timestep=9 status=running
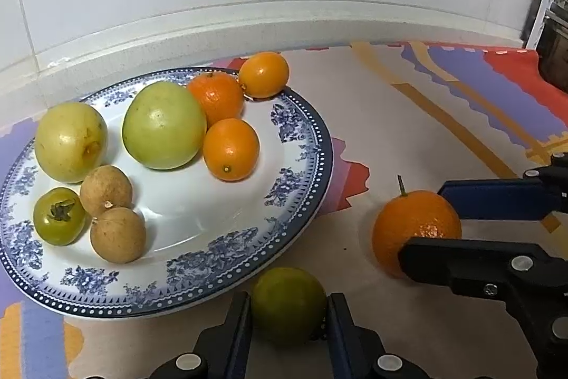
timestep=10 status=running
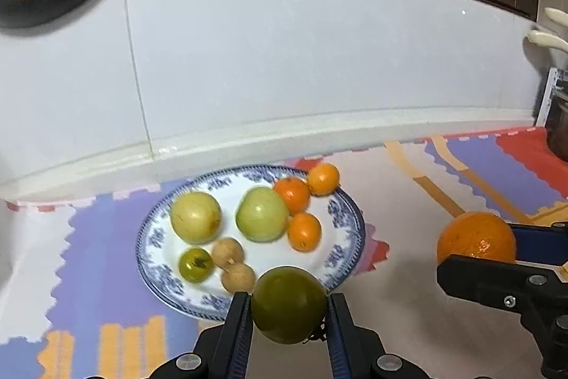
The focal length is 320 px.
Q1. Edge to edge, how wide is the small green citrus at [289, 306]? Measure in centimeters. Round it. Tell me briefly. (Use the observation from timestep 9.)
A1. Around 3 cm across.

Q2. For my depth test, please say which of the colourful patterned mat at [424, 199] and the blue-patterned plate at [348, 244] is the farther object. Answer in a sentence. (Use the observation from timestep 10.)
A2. The colourful patterned mat is the more distant one.

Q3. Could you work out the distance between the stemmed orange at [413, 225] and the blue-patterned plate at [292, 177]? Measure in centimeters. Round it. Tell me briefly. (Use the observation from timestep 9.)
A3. roughly 7 cm

